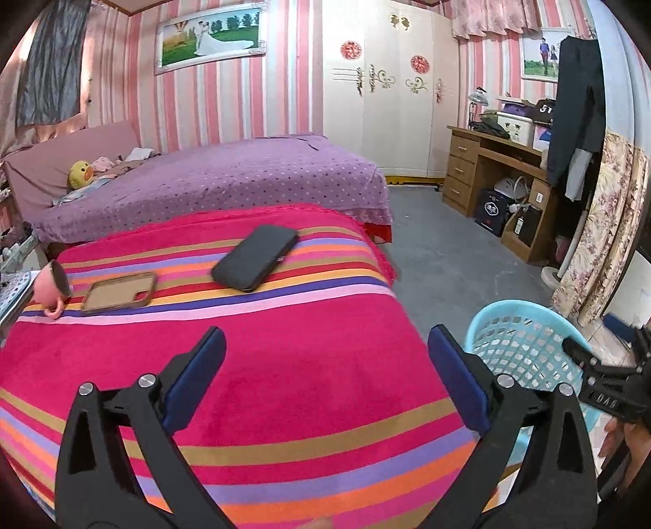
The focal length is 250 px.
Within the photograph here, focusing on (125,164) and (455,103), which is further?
(455,103)

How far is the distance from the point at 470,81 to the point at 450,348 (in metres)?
3.098

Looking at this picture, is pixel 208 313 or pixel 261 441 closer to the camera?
pixel 261 441

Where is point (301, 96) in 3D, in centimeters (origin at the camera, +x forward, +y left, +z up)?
(241.8, 27.0, 184.2)

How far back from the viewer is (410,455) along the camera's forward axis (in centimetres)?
14.8

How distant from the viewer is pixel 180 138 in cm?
233.6

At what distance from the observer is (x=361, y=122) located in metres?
2.150

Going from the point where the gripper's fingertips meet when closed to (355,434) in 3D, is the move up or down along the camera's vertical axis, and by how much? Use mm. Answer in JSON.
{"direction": "down", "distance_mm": 108}

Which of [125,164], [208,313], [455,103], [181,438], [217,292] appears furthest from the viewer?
[455,103]

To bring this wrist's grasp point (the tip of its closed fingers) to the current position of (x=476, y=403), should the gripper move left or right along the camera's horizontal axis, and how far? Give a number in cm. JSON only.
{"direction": "right", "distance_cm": 5.0}

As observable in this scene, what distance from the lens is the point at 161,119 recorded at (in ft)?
7.008

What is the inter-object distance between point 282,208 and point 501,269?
4.449 feet

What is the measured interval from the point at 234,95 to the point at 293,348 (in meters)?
2.941

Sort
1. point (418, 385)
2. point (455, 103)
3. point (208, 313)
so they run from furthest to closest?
point (455, 103) → point (208, 313) → point (418, 385)

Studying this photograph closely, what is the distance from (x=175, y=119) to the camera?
2.200m

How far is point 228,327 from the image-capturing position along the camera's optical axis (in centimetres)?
26.5

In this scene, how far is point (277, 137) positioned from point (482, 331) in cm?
259.2

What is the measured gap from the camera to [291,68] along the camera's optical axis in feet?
7.240

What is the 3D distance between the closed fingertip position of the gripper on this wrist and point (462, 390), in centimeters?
7.7

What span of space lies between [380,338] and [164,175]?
138.4 centimetres

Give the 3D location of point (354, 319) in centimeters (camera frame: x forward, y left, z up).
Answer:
(27.7, -3.3, -6.8)

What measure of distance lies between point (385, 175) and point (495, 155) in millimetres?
1255

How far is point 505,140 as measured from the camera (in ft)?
4.226

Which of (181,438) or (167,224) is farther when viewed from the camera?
(167,224)

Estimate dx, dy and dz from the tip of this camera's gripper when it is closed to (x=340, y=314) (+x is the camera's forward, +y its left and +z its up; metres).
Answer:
(0.153, -0.018, -0.029)

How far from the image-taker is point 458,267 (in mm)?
1247

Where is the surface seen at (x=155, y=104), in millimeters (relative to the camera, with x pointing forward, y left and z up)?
(2011, 1981, 1801)
